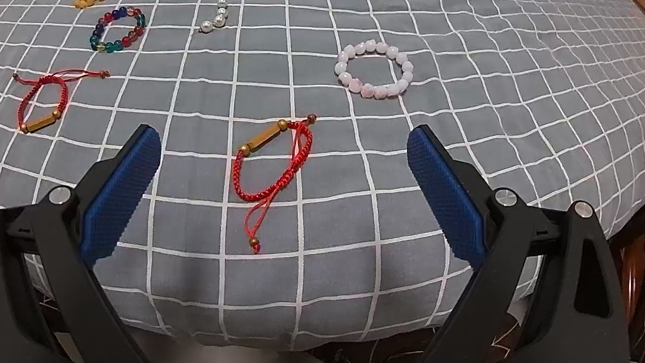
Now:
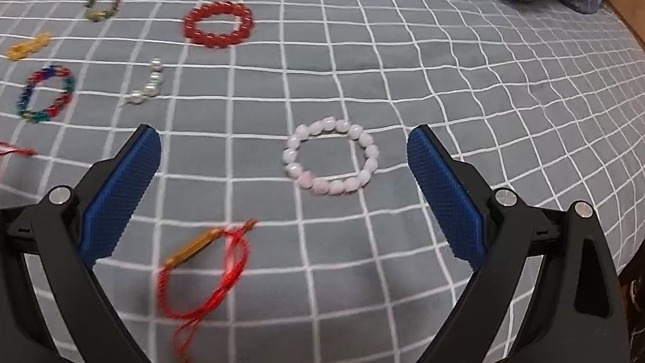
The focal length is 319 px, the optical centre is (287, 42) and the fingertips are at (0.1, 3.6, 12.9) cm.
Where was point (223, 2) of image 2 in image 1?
out of view
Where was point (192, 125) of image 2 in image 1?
[256, 46]
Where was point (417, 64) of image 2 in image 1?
[439, 9]
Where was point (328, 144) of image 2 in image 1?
[371, 62]
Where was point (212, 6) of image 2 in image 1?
out of view
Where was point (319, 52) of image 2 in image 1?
out of view
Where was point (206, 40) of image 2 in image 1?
out of view
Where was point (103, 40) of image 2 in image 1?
out of view
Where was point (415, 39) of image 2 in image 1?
out of view
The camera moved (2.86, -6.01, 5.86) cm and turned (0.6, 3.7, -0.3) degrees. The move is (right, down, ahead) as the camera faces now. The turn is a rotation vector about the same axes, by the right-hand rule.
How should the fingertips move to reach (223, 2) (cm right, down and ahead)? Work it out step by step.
In image 1: out of view, so can't triangulate
Depth by eye ≈ 36.5 cm
Right of the camera ≈ -7.5 cm
Down from the camera ≈ -4.6 cm
Offset = (right, down, depth) − fingertips = (-7.5, -4.6, 36.5) − (0.1, 3.6, 12.9) = (-7.6, -8.2, 23.6) cm
Between the fingers? no
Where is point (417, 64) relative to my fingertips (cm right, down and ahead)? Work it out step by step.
In image 1: (439, 9)
Lens distortion: too large to triangulate
Depth by eye ≈ 32.3 cm
Right of the camera ≈ 14.0 cm
Down from the camera ≈ 2.4 cm
Offset = (right, down, depth) − fingertips = (14.0, 2.4, 32.3) − (0.1, 3.6, 12.9) = (13.9, -1.2, 19.4) cm
Between the fingers? no
